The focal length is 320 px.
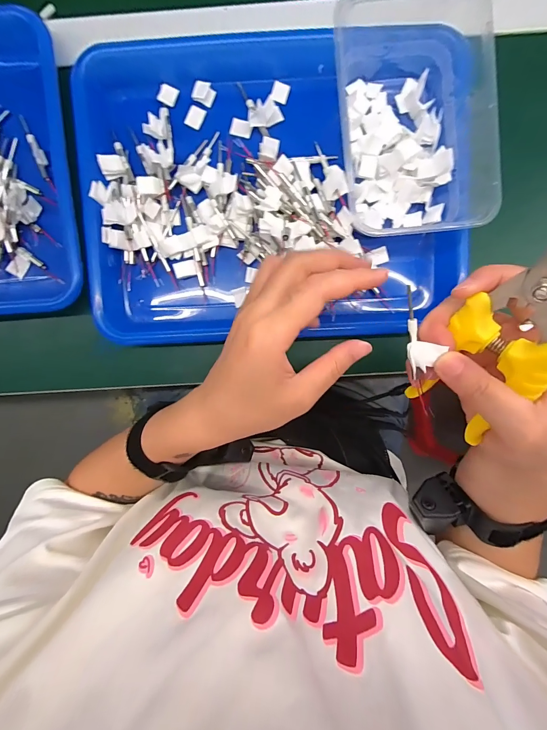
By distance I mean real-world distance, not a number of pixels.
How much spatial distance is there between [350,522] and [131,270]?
0.951ft

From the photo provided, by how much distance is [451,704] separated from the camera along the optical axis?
0.15m

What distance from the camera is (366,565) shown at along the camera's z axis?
20.4cm

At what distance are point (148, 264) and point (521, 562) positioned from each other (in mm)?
435

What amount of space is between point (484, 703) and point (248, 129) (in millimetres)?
418

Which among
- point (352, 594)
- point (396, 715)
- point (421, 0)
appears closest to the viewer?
point (396, 715)

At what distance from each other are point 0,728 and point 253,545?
135mm

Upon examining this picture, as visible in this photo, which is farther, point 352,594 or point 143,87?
point 143,87

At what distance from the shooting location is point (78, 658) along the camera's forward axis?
15.6cm

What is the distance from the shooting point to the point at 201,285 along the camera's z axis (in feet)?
0.98

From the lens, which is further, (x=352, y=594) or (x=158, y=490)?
(x=158, y=490)

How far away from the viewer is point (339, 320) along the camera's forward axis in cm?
28.5

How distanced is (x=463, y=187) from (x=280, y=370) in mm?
229

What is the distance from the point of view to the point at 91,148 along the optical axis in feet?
0.91

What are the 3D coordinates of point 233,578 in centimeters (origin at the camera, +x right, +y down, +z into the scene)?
(-2.4, 12.9, 19.3)

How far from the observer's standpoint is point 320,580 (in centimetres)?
20.9

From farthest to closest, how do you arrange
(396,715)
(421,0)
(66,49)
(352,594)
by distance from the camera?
(66,49), (421,0), (352,594), (396,715)

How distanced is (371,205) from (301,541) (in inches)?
11.24

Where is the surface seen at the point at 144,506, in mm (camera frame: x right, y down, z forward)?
(-114, 125, 282)

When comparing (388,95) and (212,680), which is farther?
(388,95)

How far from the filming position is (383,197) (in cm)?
28.5

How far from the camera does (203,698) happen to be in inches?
5.62

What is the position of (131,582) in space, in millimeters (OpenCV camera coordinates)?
(-85, 130, 190)
